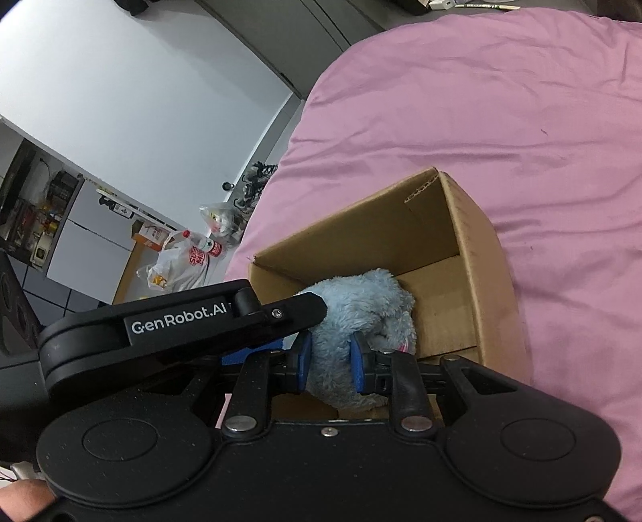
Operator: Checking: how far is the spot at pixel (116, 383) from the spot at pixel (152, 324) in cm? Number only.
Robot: 2.2
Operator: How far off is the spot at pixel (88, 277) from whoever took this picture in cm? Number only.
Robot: 174.5
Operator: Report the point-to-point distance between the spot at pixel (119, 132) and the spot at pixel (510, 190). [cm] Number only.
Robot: 125.2
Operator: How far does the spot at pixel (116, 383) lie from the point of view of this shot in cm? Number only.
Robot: 6.6
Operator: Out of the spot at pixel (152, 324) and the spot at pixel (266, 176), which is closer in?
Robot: spot at pixel (152, 324)
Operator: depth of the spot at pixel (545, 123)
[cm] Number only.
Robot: 20.0
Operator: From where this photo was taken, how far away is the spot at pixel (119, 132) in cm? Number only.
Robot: 86.8
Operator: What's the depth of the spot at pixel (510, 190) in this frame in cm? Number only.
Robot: 20.4
